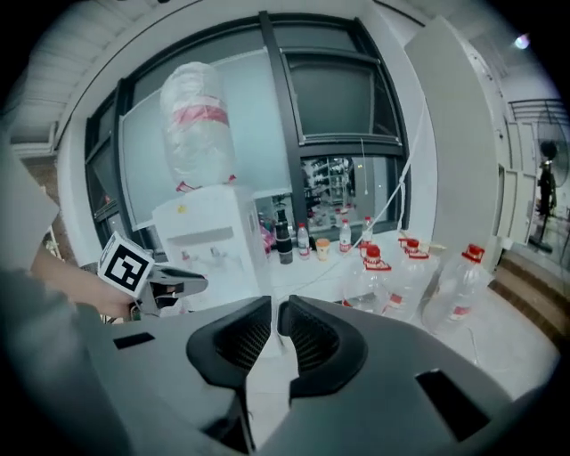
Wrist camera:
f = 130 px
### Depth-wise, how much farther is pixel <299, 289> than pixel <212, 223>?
Pixel <299, 289> is farther by 42cm.

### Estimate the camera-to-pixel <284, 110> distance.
Its depth is about 68cm.

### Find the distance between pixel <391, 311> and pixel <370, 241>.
Approximately 42cm.

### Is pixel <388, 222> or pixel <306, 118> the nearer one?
pixel <306, 118>

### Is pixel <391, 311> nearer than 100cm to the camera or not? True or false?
true

